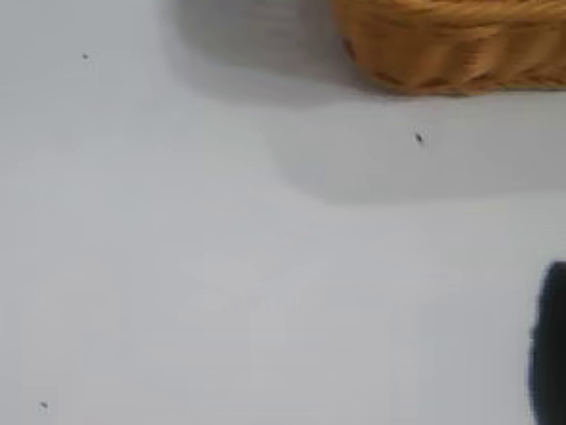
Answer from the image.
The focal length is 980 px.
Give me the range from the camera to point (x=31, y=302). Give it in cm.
40.0cm
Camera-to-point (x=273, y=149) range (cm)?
45.7cm
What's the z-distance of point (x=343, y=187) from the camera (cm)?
45.0cm
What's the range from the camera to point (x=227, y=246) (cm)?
42.5cm
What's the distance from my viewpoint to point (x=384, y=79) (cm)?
47.1cm
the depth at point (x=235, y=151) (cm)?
45.5cm
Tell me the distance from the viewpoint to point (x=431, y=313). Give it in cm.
42.0cm
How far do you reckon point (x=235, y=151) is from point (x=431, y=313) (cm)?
11.4cm
